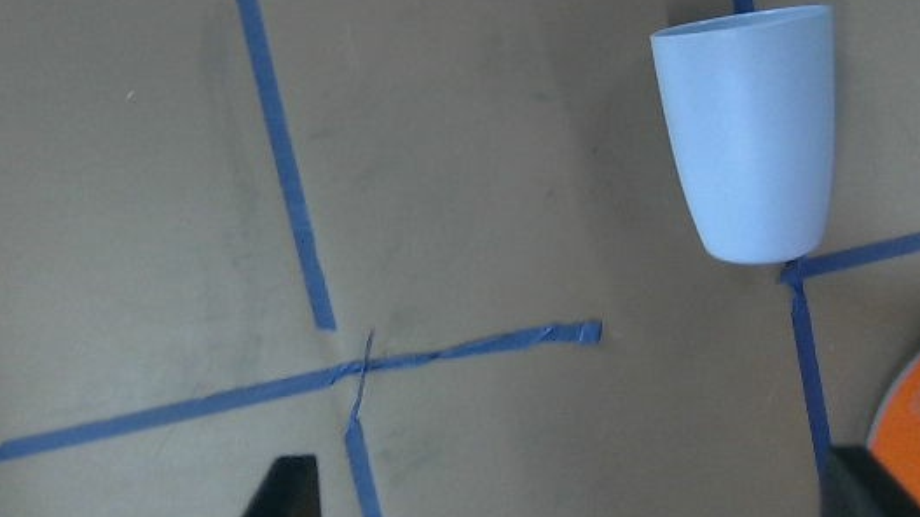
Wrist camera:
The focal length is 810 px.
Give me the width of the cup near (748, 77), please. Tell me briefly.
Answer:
Something like 68 mm.
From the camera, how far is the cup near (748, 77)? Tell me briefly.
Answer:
Estimated at 333 mm.
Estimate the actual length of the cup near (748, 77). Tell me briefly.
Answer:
Roughly 123 mm at its longest.
